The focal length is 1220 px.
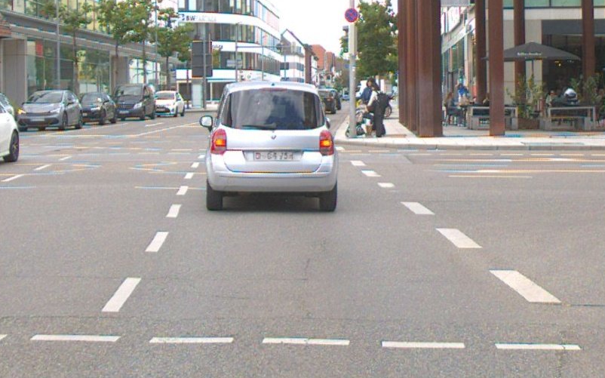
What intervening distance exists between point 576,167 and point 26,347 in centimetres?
1755

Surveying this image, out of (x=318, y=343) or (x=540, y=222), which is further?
(x=540, y=222)

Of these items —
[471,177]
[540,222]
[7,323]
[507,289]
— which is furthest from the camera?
[471,177]

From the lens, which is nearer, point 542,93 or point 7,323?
point 7,323

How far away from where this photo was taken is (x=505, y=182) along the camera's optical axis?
777 inches

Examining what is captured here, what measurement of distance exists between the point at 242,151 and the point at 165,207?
54.9 inches

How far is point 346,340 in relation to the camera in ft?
24.4

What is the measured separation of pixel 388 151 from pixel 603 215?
1390cm

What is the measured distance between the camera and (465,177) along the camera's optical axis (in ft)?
68.0

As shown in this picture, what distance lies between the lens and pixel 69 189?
1798 cm

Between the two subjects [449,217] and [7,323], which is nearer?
[7,323]

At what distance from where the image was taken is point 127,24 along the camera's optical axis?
7523 cm

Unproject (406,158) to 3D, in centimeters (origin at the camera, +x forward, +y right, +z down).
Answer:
(2584, 220, -61)

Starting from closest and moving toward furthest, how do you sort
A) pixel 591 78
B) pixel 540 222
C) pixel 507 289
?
pixel 507 289
pixel 540 222
pixel 591 78

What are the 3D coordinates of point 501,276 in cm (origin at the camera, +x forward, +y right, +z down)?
(999, 162, 68)

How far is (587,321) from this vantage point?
8.10 meters

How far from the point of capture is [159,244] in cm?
1183

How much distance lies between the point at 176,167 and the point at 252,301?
14.3 meters

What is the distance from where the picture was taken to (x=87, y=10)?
65.9m

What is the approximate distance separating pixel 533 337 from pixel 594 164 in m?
17.4

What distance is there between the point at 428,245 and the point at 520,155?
15579 mm

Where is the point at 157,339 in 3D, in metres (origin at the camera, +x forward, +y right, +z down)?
(7.46, -0.87, 0.86)

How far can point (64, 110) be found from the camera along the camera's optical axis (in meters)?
46.9
